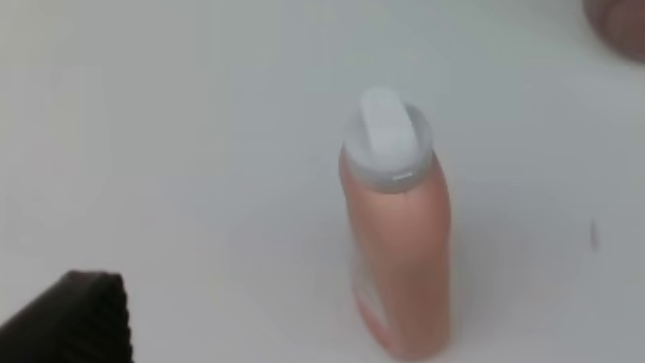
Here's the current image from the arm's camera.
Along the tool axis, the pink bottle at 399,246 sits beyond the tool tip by 169 millimeters.
